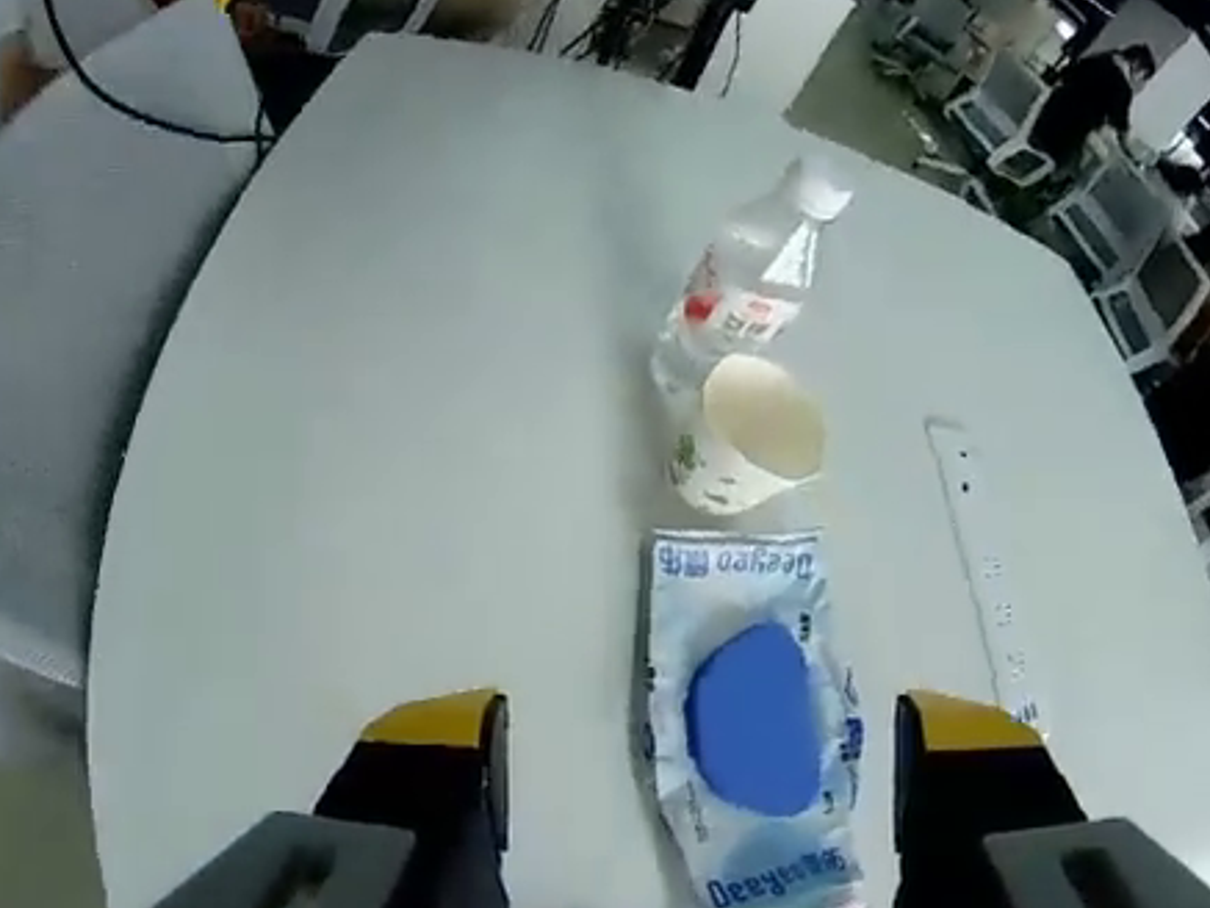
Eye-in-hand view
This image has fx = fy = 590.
Relative to the white power strip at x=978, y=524, is the camera's pointing error a leftward one? -> yes
Which way should a virtual pan shift the view, right or left, so that the white power strip drifts toward the centre? -> right
Moving the bottle at x=746, y=292 and the white power strip only sideways so that one eclipses the other as seen from the camera, which gets eclipsed, the white power strip or the bottle at x=746, y=292? -> the white power strip
